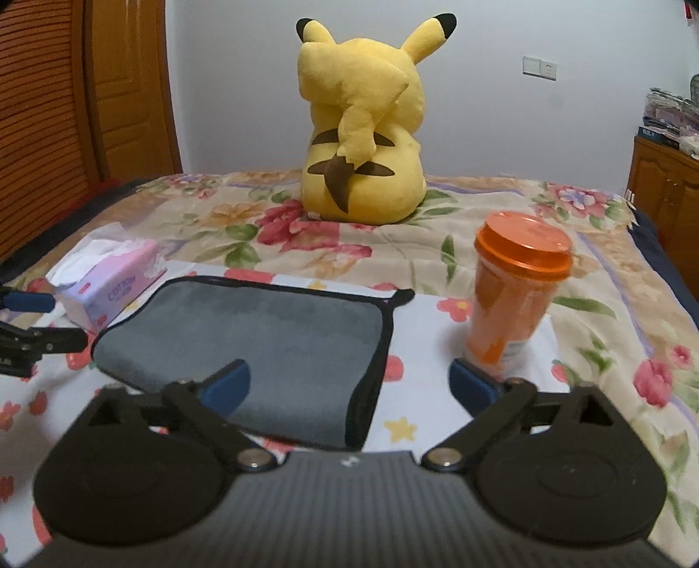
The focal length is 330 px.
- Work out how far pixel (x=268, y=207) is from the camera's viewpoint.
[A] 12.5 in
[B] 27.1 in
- [B]
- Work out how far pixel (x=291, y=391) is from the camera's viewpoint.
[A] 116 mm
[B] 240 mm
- [B]
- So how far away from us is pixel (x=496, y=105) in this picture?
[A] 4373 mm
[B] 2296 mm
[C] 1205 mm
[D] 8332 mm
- [C]
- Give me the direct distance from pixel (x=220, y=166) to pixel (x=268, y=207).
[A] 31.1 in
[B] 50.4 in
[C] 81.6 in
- [B]
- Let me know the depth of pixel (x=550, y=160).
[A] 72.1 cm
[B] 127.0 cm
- [B]
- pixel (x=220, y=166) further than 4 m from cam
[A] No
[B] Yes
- [A]
